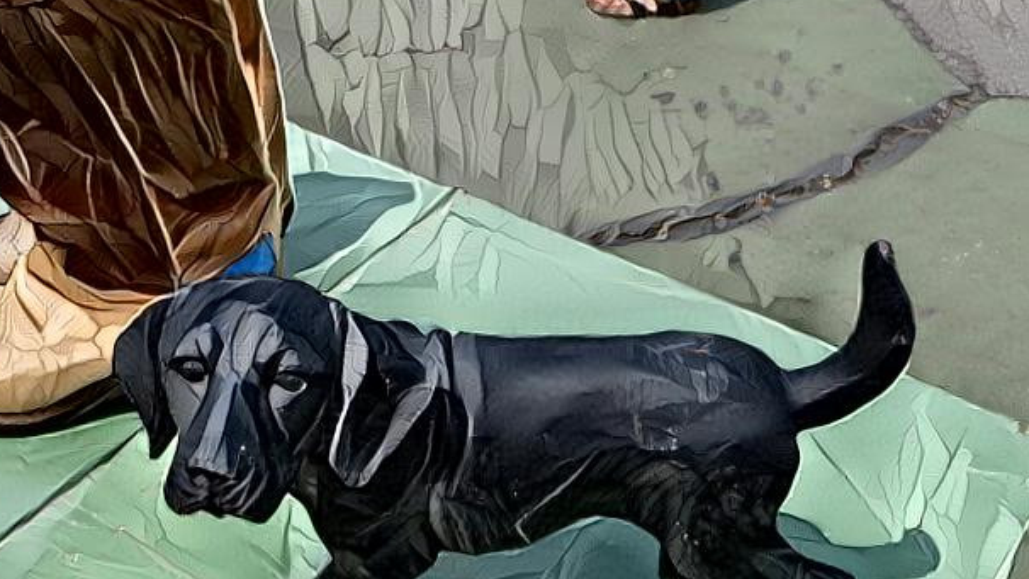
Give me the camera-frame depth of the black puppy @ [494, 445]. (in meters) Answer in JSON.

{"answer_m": 1.047}

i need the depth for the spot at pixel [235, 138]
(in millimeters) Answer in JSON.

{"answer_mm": 1246}

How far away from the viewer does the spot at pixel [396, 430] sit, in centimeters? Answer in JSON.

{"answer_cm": 103.2}

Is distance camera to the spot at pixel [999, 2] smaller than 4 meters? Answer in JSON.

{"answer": true}

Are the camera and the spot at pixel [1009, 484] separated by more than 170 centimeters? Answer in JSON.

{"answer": false}

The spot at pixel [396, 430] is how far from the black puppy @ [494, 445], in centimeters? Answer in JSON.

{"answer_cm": 5.1}

